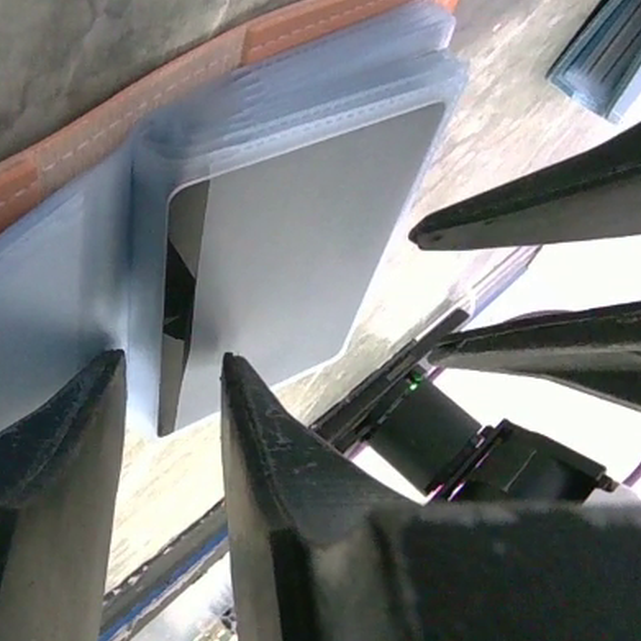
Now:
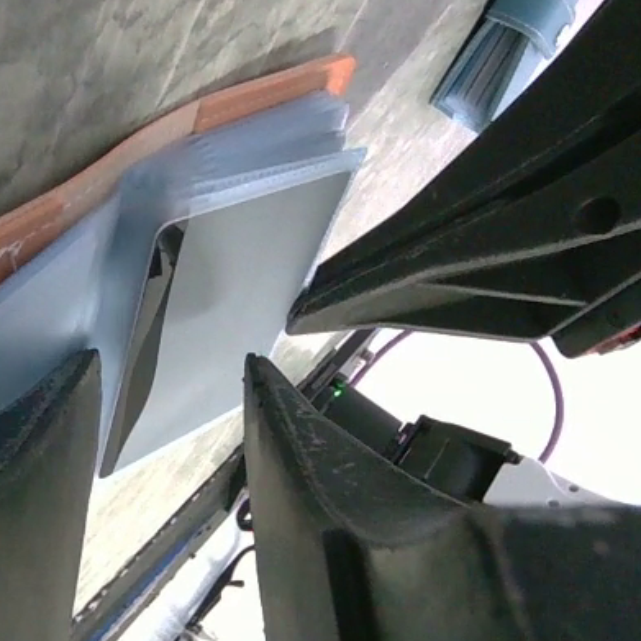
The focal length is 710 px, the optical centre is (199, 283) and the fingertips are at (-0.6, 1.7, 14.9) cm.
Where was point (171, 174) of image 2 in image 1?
[200, 121]
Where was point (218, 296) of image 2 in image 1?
[262, 274]
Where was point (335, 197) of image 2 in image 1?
[422, 141]
